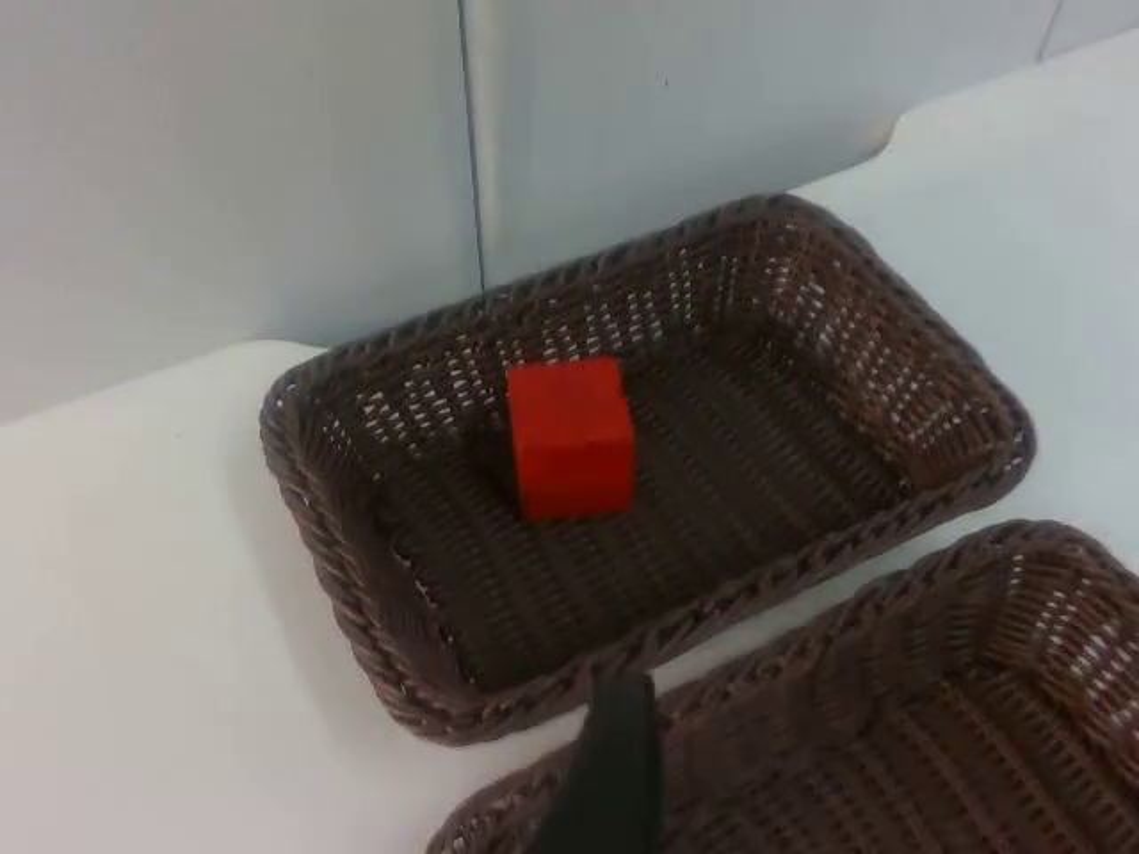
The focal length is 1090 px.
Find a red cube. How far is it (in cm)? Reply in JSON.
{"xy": [572, 422], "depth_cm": 45.5}
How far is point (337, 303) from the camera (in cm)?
57.5
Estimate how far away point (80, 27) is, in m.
0.405
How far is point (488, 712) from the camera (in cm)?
38.0
